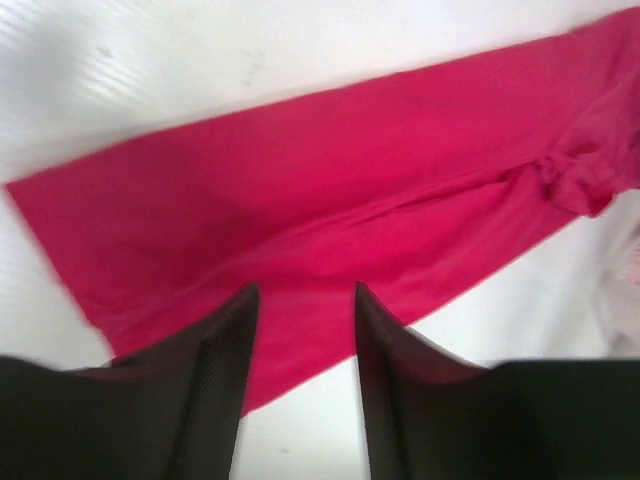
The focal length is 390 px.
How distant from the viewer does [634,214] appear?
23.05 inches

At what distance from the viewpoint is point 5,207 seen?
0.172 m

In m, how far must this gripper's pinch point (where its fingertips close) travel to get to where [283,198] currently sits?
0.104

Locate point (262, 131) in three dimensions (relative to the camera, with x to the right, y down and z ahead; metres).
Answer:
(-0.032, -0.063, 0.221)

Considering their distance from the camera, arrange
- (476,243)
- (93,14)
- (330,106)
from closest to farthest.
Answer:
(93,14), (330,106), (476,243)

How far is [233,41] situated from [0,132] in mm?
111

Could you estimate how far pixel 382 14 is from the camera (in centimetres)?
23.7

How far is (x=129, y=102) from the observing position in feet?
0.599

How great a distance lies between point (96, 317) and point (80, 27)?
0.454ft

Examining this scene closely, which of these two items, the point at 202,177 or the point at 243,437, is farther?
the point at 243,437

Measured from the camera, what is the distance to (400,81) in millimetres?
258

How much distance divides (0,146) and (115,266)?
0.235ft

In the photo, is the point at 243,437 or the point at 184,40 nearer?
the point at 184,40

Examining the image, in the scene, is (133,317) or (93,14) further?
(133,317)

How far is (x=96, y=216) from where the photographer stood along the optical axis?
189mm

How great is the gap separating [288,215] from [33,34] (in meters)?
0.148

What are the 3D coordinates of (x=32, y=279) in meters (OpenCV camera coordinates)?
(-0.139, 0.017, 0.187)

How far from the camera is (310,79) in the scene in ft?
0.745

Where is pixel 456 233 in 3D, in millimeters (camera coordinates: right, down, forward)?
(121, -9, 347)

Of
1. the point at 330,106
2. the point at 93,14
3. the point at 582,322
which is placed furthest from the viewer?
the point at 582,322

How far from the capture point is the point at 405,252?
0.319m

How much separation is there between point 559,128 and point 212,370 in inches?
15.28

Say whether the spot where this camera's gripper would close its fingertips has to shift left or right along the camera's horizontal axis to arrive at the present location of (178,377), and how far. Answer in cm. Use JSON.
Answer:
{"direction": "left", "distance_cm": 1.7}

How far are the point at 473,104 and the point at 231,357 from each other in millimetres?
278

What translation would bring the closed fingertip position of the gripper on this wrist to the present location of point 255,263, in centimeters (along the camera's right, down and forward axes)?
(-3.5, -0.4, 10.2)

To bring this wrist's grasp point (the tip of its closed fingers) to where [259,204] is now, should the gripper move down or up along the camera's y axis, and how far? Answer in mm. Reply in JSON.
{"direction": "up", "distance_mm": 40}

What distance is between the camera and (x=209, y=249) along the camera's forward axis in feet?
0.750
